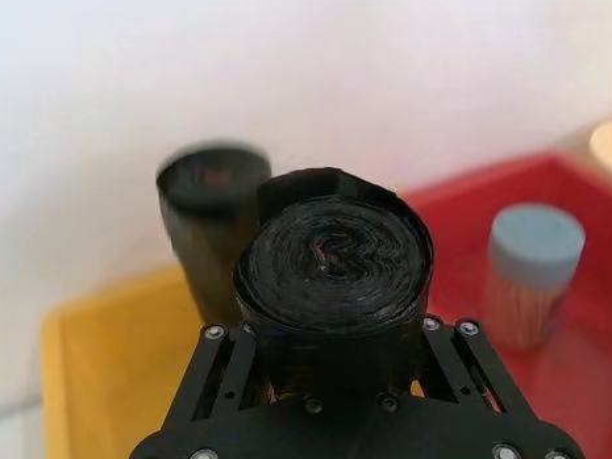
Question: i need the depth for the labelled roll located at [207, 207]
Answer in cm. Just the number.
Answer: 19.1

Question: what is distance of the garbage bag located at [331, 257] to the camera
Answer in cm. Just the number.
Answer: 12.6

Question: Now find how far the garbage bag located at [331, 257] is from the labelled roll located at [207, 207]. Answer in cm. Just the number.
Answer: 7.9

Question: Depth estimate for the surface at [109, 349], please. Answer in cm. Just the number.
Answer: 29.8

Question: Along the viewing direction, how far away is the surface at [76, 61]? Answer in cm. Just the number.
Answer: 24.0

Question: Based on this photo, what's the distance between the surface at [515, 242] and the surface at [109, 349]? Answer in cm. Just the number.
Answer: 23.3

